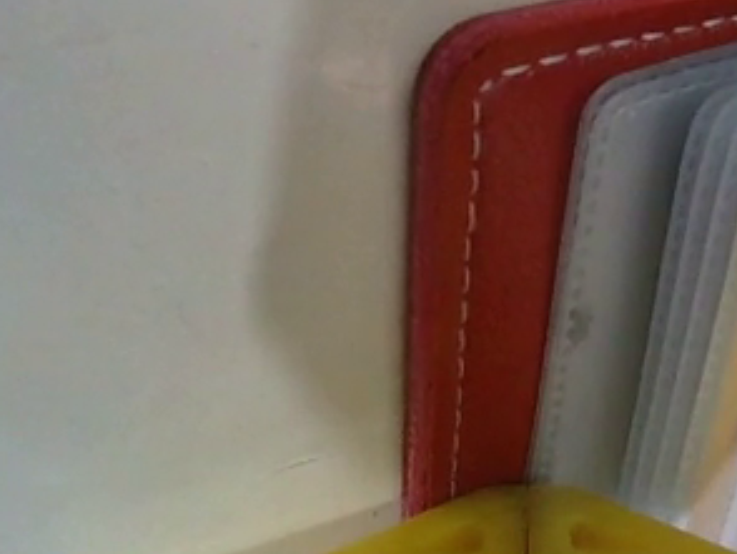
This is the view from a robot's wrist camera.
viewer distance to point x=490, y=78: 6.2 centimetres
point x=181, y=284 compared to point x=735, y=422, nearer: point x=181, y=284
point x=181, y=284 → point x=184, y=156 length: 0.9 centimetres
depth reading for point x=184, y=156: 5.8 centimetres
distance between point x=302, y=174 and point x=735, y=422: 4.9 centimetres
point x=600, y=141 camera distance: 6.6 centimetres
point x=302, y=174 depth estimate: 6.2 centimetres
point x=685, y=274 depth estimate: 7.4 centimetres
